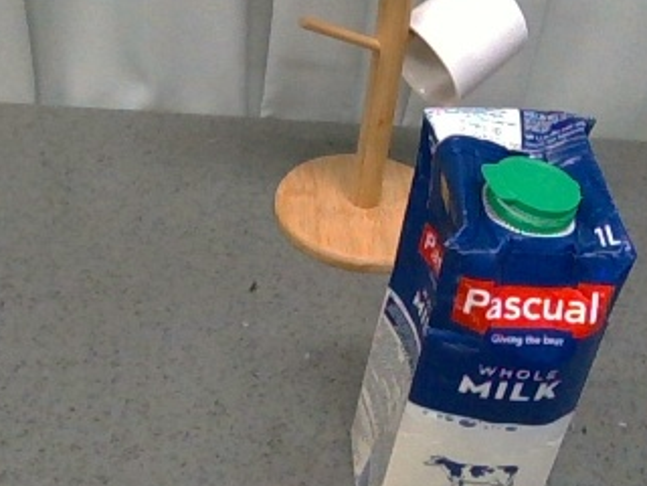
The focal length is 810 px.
### Who's closer to the camera, the spot at (641, 160) or the spot at (405, 266)?
the spot at (405, 266)

### Depth of the spot at (338, 412) from the viewer? (in mm)
455 mm

### For my depth test, please say which of the spot at (217, 241) and the spot at (514, 343) is the farther object.
the spot at (217, 241)

### Is the spot at (514, 128) nearer the camera than the spot at (132, 199), or is it the reverse?
the spot at (514, 128)

### Can you estimate how far the spot at (217, 241) is from the spot at (132, 199)? (in mm)
79 mm

